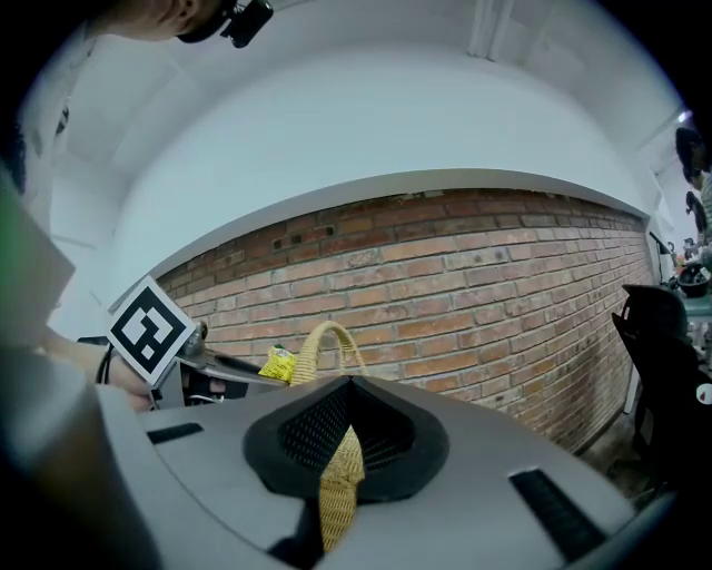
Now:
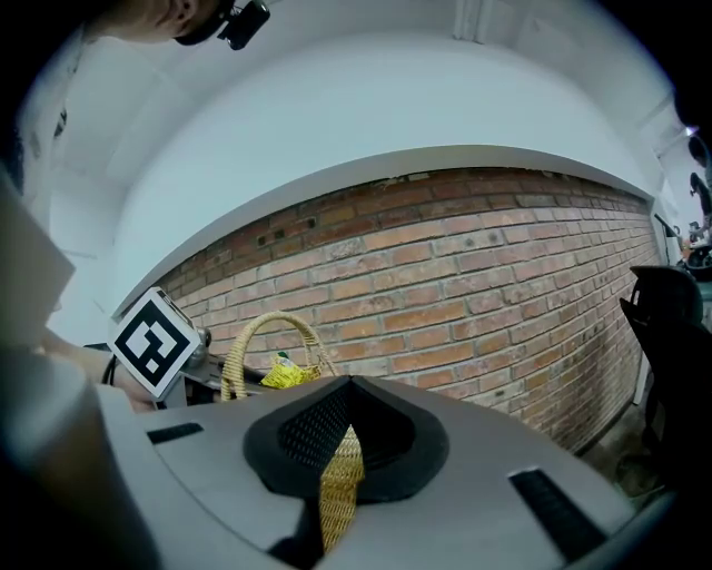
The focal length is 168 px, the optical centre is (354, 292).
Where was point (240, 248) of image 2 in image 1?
[254, 250]
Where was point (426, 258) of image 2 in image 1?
[438, 272]
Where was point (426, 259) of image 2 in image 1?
[438, 273]
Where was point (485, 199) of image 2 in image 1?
[493, 219]
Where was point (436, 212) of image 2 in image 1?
[449, 228]
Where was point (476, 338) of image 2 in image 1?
[480, 347]
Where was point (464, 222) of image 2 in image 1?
[473, 239]
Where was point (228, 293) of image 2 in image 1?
[239, 294]
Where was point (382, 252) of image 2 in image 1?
[398, 263]
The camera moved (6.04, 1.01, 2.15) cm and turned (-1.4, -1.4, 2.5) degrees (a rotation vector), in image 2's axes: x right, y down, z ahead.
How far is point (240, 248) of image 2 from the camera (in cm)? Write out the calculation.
Same point in image 1: (254, 250)
Lens distortion: too large to triangulate
Depth by eye ≈ 55.2 cm
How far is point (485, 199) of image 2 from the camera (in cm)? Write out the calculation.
Same point in image 1: (493, 219)
Lens distortion: too large to triangulate
Depth by eye ≈ 41.6 cm
